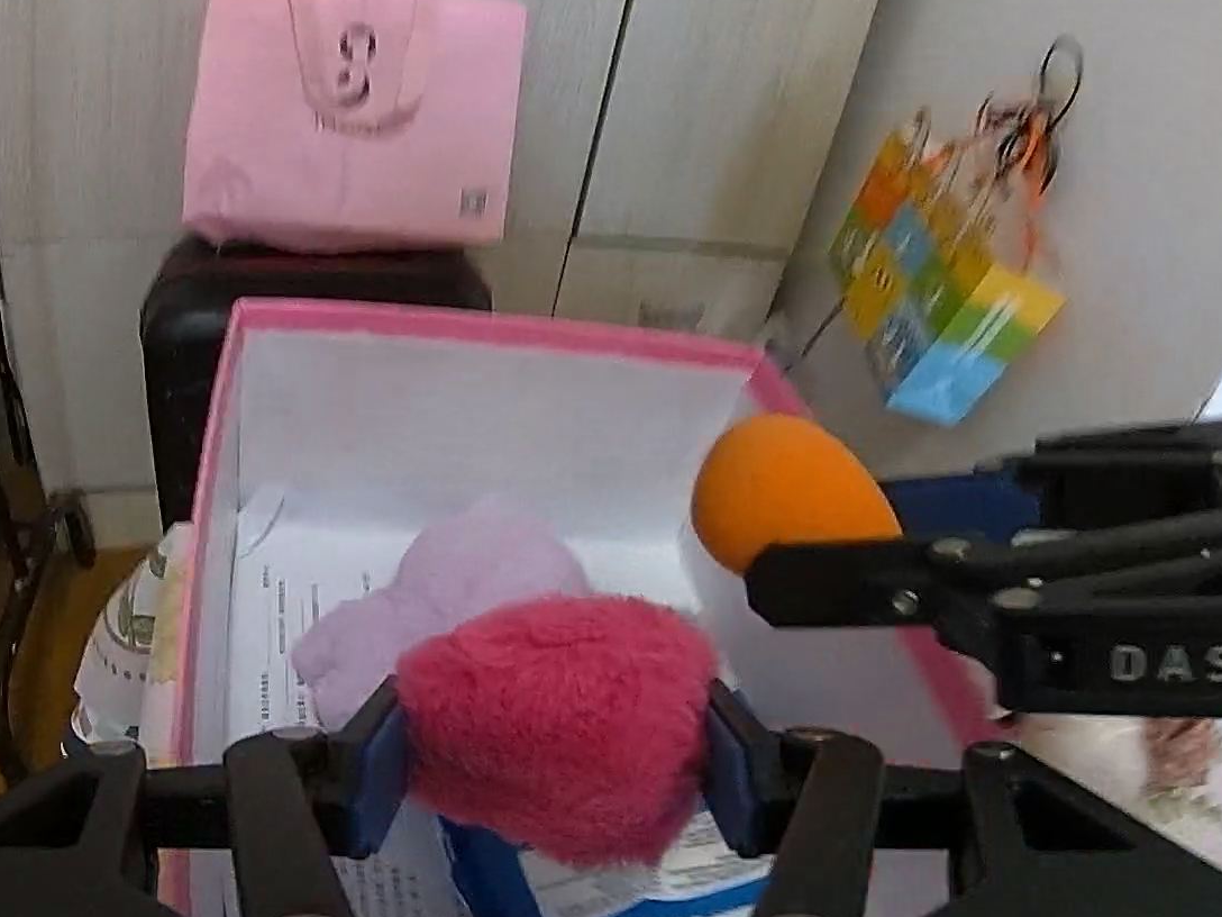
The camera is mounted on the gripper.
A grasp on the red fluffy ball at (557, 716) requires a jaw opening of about 46 mm.
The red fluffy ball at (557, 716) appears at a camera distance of 123 mm.
